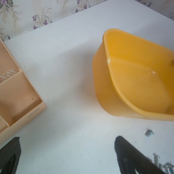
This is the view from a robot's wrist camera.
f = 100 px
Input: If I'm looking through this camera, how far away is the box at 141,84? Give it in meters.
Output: Depth: 0.310 m.
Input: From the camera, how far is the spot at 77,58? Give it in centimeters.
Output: Approximately 34.0 cm.
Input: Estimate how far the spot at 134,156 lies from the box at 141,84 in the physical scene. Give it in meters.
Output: About 0.267 m, straight-line.
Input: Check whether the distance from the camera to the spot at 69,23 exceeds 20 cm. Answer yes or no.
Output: yes
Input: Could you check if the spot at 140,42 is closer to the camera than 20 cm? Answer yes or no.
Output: no
